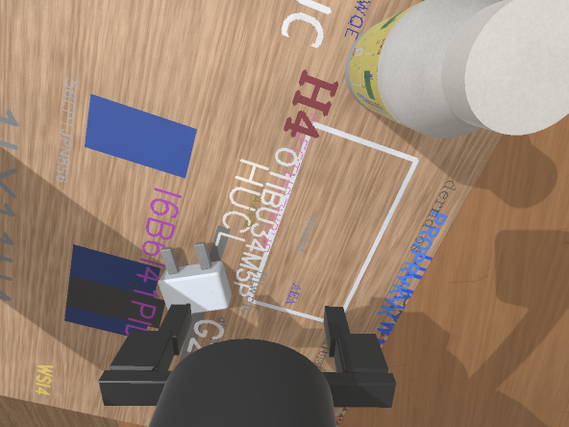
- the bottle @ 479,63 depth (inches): 3.1
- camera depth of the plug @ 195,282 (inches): 8.9
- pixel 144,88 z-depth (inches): 7.8
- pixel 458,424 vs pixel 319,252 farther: pixel 458,424
